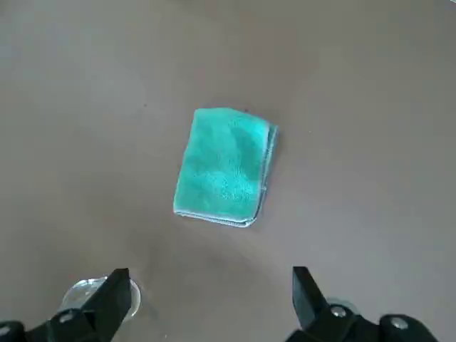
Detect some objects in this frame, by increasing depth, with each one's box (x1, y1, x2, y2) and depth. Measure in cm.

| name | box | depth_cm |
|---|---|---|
| clear plastic cup | [59, 276, 141, 321] | 31.0 |
| teal folded cloth | [173, 108, 278, 227] | 35.6 |

